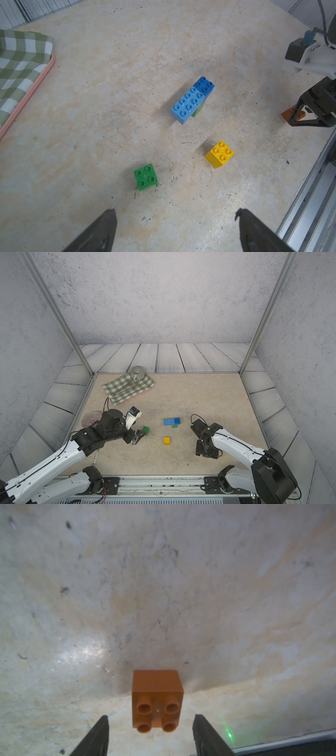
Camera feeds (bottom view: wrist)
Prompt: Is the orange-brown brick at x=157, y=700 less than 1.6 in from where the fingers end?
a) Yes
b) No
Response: a)

